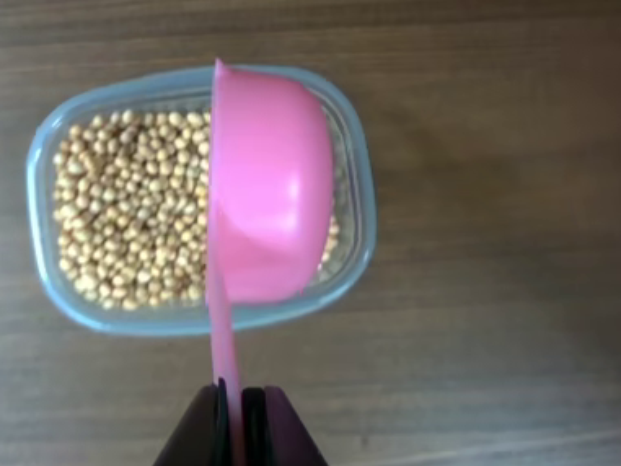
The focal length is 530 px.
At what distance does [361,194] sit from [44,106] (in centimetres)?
19.6

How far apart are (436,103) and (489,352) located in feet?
0.51

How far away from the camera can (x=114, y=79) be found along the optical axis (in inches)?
11.93

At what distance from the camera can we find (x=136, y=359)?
0.996ft

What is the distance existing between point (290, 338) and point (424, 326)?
80 mm

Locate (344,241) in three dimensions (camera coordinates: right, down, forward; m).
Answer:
(0.016, 0.004, 0.264)

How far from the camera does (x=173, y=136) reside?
0.851 feet

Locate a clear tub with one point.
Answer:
(36, 204)

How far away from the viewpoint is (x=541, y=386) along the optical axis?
34.0 cm

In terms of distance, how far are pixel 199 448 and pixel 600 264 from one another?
1.101 ft

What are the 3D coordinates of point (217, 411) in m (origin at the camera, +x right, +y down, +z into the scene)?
(-0.014, 0.027, 0.080)

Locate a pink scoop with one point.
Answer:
(273, 184)

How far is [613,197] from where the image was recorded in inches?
13.67

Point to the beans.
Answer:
[118, 227]

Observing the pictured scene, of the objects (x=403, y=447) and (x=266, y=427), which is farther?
(x=403, y=447)

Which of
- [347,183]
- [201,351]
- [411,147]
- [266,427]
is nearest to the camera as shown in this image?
[266,427]

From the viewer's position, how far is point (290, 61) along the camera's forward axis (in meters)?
0.32

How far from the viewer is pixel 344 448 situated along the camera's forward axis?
32.2cm

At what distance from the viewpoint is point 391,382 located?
1.070 ft

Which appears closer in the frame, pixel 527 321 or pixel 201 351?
pixel 201 351
